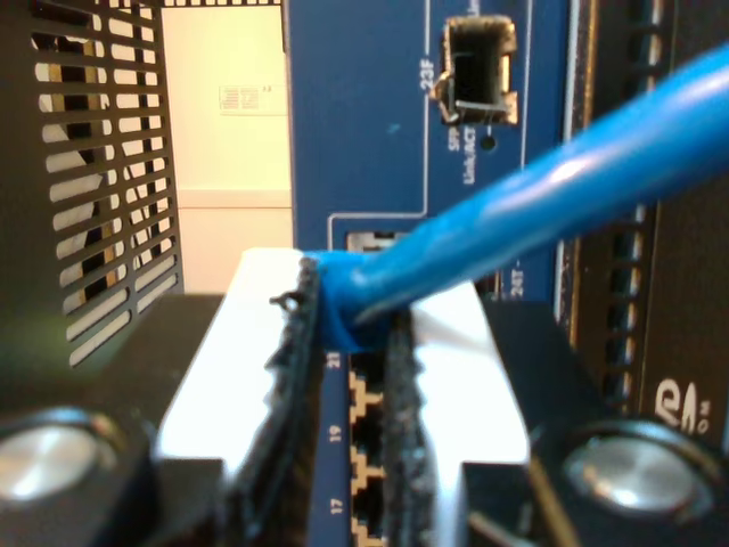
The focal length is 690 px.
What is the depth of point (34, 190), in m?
0.329
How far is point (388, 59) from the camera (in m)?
0.112
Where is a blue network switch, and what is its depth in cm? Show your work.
Location: (378, 165)
Endpoints: (292, 124), (562, 124)
Size in the image = 562 - 292 = 270 px
Real size ≈ 4.4 cm
Distance from the camera = focal length · real size / size in the image = 690 · 4.4 / 270 = 11.2 cm
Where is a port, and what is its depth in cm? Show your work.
Location: (472, 91)
Endpoints: (443, 70), (510, 69)
Size in the image = √((510 - 443)² + (70 - 69)²) = 67 px
Real size ≈ 1.1 cm
Distance from the camera = focal length · real size / size in the image = 690 · 1.1 / 67 = 11.3 cm
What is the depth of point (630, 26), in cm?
10.1
